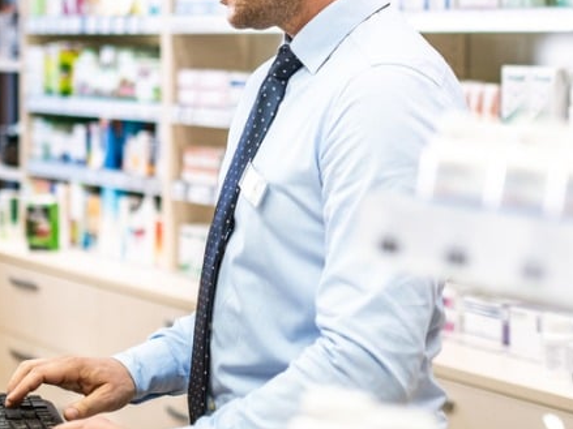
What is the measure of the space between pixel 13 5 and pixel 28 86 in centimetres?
69

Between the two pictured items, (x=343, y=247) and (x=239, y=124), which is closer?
(x=343, y=247)

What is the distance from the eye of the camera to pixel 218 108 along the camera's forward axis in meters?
4.88

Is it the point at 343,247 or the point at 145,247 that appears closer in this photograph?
the point at 343,247

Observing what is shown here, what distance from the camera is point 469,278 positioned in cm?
104

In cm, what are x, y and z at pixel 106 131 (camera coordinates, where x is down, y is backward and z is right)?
(-34, -552, -73)

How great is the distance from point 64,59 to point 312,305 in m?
3.90

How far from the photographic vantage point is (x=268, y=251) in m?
2.13

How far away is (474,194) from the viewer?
43.4 inches

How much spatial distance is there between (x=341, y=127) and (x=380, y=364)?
14.3 inches

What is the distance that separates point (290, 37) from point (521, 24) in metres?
1.48

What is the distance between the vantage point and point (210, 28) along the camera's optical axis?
16.0ft

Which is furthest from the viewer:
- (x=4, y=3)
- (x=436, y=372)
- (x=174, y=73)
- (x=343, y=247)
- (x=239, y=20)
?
(x=4, y=3)

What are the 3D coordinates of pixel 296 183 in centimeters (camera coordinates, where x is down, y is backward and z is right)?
(-5, -210, 2)

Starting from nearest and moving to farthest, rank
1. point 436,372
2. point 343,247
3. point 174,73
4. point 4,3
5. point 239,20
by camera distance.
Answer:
point 343,247
point 239,20
point 436,372
point 174,73
point 4,3

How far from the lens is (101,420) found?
2032mm

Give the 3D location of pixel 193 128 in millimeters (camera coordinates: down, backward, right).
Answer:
(-331, -5235, -357)

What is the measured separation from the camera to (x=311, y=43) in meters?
2.25

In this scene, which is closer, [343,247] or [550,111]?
[343,247]

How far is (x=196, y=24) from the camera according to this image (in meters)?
4.94

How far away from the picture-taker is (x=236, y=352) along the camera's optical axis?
2.17m

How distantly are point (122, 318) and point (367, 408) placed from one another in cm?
374

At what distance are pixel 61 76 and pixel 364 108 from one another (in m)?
4.00
